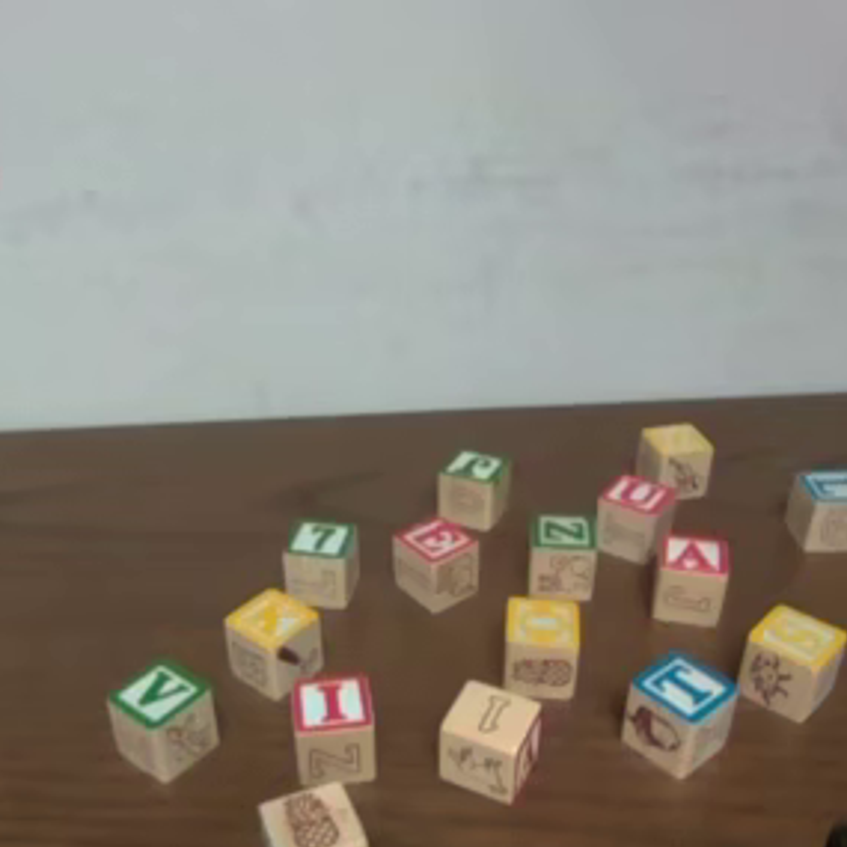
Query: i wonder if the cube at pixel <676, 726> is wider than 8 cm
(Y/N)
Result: N.
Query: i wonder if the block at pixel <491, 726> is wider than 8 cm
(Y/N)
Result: N.
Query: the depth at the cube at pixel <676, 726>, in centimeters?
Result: 35.9 cm.
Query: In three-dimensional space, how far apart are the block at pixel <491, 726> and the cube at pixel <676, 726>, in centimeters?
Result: 6.9 cm.
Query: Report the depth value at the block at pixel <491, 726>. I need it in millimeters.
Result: 357 mm.
